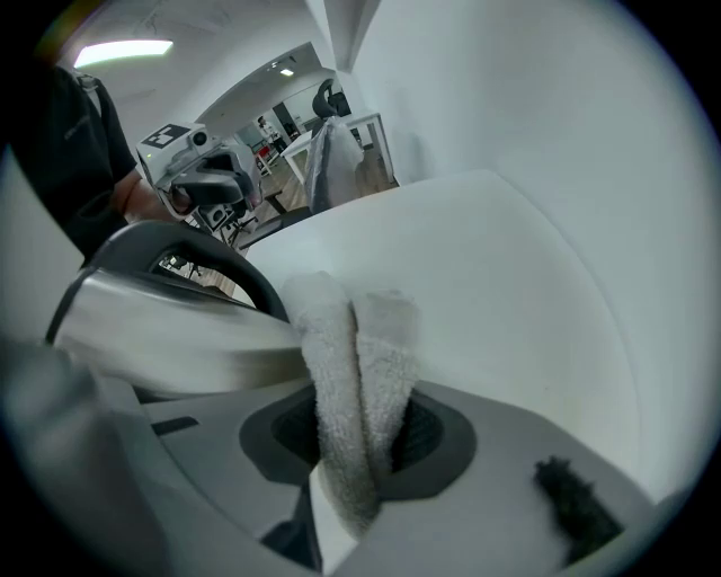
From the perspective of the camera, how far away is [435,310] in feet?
0.576

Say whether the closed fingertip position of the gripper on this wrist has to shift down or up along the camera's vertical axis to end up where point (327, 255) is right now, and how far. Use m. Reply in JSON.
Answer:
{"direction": "up", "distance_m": 0.101}

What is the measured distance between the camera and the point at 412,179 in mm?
983

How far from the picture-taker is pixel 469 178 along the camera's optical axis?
265 mm

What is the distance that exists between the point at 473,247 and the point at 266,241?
1.310 ft

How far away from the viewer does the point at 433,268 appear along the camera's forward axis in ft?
0.659

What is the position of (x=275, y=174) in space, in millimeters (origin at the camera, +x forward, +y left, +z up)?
(3723, 2236, 2906)

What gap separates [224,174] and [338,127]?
25.43 inches

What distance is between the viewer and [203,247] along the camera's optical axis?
4.57 inches

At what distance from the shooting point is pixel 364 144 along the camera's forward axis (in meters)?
2.498

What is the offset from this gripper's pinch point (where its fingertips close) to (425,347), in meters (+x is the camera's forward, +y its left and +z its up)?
(0.054, -0.072, -0.011)

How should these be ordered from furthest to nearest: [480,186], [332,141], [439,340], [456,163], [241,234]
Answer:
[241,234] → [332,141] → [456,163] → [480,186] → [439,340]

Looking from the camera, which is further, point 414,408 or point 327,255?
point 327,255

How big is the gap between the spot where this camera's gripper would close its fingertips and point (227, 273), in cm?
14.6

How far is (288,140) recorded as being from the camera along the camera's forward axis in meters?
3.909

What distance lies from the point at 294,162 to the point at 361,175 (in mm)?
920

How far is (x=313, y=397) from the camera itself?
7.2 centimetres

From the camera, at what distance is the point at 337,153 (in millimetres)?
607

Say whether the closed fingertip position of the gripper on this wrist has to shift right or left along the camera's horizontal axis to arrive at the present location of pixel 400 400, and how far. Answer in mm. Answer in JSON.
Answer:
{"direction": "right", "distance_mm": 25}

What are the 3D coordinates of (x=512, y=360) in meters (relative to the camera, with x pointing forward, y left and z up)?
(0.123, -0.144, -0.072)

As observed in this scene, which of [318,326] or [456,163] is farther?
[456,163]

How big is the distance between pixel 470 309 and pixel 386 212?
0.205 meters

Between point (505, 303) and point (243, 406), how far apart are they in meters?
0.227

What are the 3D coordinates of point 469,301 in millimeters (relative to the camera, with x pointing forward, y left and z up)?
(167, -118, -18)

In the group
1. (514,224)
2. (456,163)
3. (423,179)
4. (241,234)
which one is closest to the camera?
(514,224)

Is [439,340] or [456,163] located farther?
[456,163]
